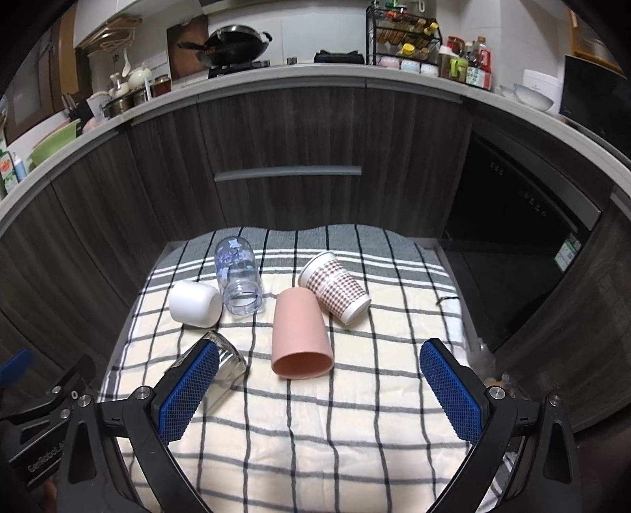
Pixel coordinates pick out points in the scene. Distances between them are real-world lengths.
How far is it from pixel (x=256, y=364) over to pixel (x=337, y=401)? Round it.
~5 inches
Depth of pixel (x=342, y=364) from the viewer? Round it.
12 inches, roughly.
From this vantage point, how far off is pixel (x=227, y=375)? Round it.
I'd estimate 11 inches.
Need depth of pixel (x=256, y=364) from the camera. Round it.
Somewhere near 12 inches.
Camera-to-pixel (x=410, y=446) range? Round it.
I'd say 9 inches.
